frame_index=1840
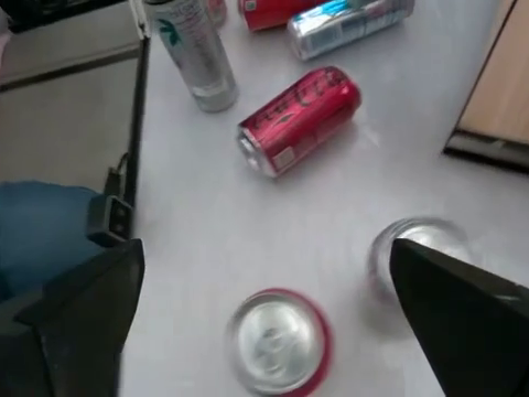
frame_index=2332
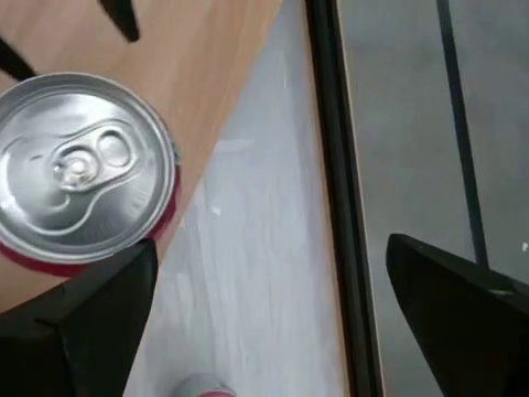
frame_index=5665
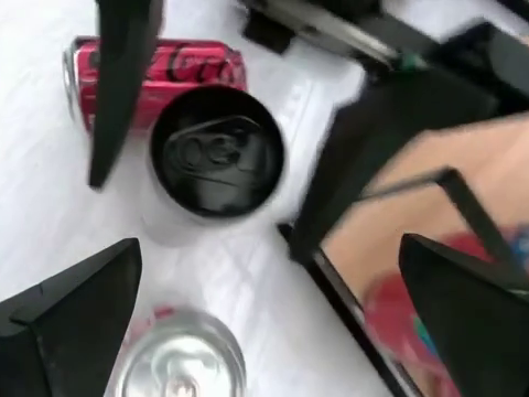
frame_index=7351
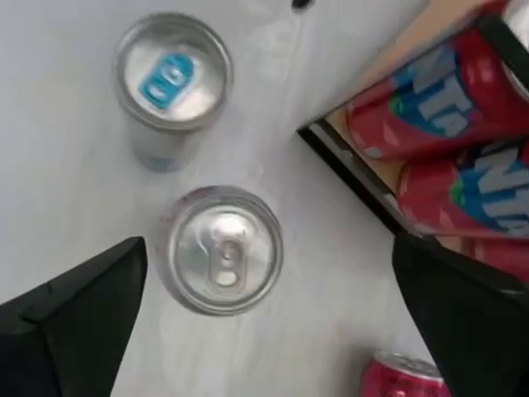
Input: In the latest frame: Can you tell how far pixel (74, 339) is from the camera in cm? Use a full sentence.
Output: Measured from the camera, pixel (74, 339) is 6.3 centimeters away.
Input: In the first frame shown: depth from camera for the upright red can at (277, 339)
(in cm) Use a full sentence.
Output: In camera coordinates, the upright red can at (277, 339) has a depth of 21.0 centimeters.
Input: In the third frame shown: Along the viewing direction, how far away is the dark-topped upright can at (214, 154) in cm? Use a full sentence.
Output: The dark-topped upright can at (214, 154) is at a depth of 13.4 centimeters.
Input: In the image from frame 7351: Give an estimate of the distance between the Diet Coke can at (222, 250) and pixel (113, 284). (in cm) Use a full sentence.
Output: The segment joining the Diet Coke can at (222, 250) and pixel (113, 284) has a length of 8.2 centimeters.
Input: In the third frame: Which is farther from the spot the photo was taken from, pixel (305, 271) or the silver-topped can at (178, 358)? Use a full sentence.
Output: Of pixel (305, 271) and the silver-topped can at (178, 358), the more remote from the camera is pixel (305, 271).
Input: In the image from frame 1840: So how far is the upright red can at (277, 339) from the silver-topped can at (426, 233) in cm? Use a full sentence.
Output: Between the upright red can at (277, 339) and the silver-topped can at (426, 233), the distance is 11.0 centimeters.
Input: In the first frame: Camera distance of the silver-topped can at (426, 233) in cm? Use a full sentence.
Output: The depth at the silver-topped can at (426, 233) is 22.2 centimeters.
